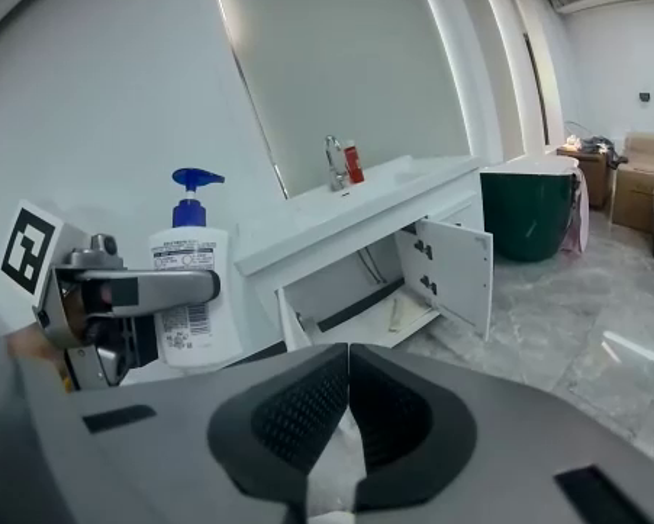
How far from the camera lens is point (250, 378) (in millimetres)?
78

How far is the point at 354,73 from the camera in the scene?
1.003 m

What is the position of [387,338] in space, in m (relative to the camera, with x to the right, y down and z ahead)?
(0.250, 0.330, 0.896)

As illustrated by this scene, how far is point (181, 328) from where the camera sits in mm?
159

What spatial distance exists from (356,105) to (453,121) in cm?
87.1

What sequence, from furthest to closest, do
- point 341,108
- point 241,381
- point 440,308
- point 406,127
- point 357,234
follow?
point 406,127, point 341,108, point 440,308, point 357,234, point 241,381

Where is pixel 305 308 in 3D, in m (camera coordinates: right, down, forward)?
(-0.124, 0.263, 1.253)

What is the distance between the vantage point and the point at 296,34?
833mm

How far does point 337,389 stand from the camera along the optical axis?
10.4 centimetres

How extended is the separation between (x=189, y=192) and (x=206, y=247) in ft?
0.202

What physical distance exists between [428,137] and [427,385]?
168.2 cm

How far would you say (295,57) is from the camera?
35.01 inches

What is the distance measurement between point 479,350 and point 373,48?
1807 millimetres

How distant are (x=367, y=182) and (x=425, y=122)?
2.604 feet

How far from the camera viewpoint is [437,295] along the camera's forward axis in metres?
0.865

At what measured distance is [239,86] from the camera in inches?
30.67

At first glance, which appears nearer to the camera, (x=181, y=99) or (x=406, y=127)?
(x=181, y=99)

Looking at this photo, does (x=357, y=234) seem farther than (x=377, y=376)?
Yes

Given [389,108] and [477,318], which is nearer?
[477,318]

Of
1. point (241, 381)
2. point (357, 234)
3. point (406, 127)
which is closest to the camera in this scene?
point (241, 381)

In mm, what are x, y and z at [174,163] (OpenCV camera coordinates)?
(-684, -409, 821)

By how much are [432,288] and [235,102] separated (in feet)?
3.914

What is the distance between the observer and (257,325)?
1.226 meters
